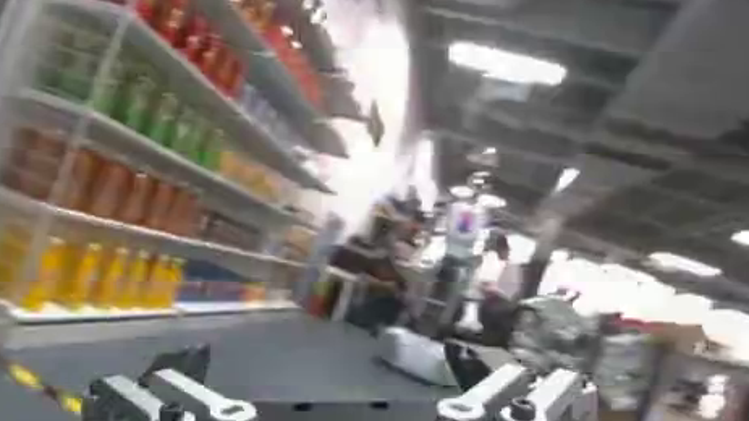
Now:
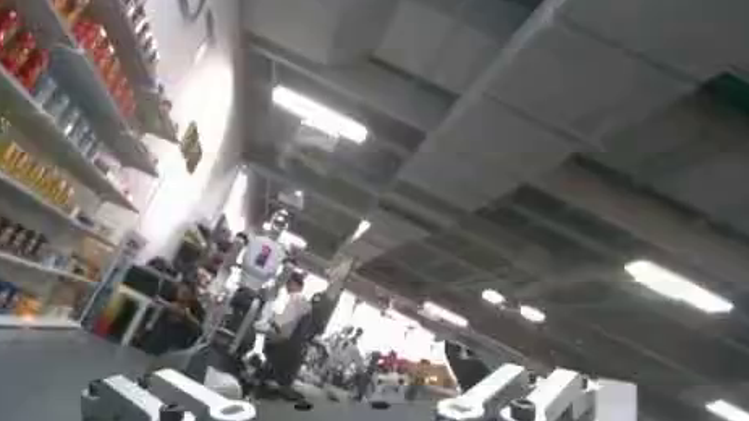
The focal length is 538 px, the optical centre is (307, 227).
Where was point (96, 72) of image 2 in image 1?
[285, 69]
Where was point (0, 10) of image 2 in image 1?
[205, 34]
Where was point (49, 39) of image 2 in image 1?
[245, 50]
